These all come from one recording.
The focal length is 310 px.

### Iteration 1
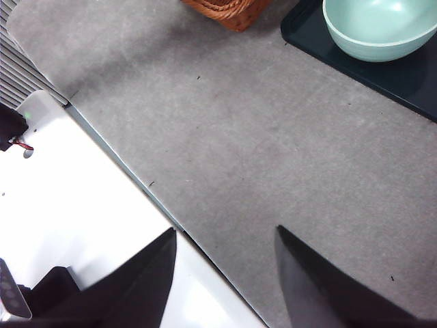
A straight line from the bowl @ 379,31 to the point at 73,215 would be 44 cm long.
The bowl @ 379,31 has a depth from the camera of 36 cm.

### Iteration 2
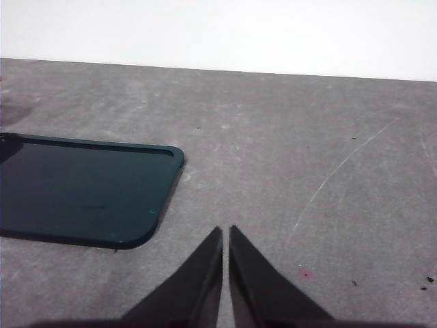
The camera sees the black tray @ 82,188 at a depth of 33 cm.
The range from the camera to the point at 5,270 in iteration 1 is 28 cm.
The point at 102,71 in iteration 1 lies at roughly 49 cm from the camera.
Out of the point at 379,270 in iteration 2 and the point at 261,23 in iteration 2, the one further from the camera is the point at 261,23 in iteration 2.
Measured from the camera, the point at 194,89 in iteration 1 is 42 cm away.
